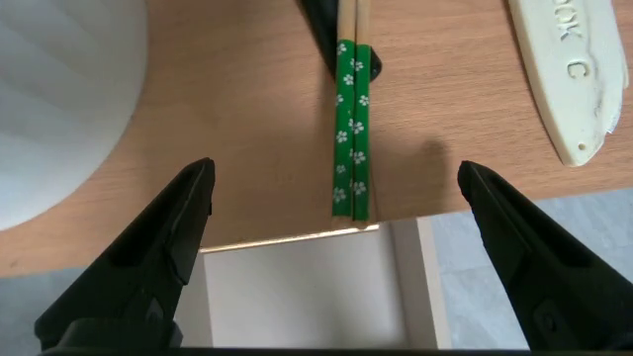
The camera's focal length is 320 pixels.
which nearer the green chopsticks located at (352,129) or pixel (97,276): pixel (97,276)
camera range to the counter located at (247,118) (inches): 6.2
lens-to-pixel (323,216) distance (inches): 6.0
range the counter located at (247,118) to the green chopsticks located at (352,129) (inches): 2.0
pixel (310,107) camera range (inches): 6.3
